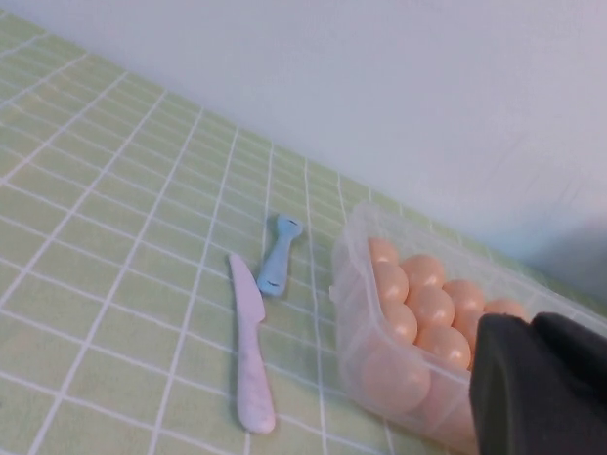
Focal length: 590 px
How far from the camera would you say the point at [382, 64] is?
75.4 cm
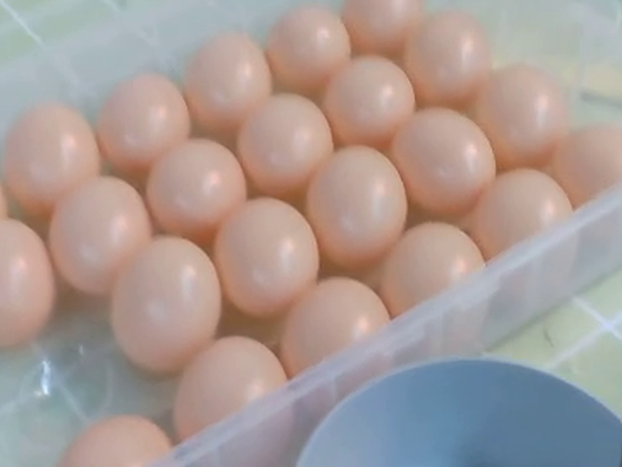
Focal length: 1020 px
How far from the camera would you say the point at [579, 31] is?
46.4 cm
